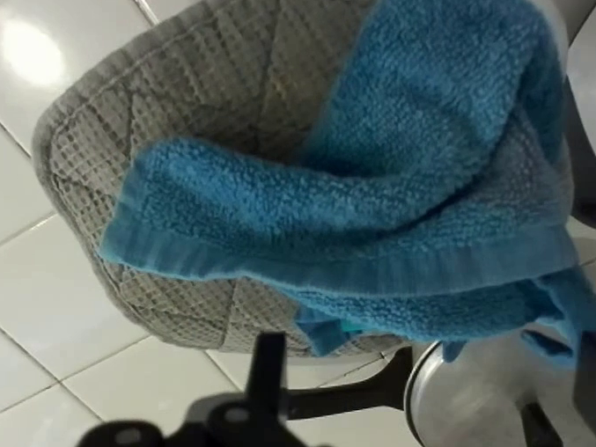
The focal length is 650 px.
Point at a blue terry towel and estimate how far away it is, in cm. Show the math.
Pixel: (401, 230)
Endpoints: (131, 170), (565, 148)
Apparent span = √((565 - 131)² + (170 - 148)²) = 435 px
Physical span ≈ 14.9 cm
Distance from the camera = focal length · physical span / apparent span = 650 · 14.9 / 435 = 22.3 cm
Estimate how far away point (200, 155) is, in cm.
21.6
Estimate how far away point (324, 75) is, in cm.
23.3
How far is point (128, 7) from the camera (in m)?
0.352
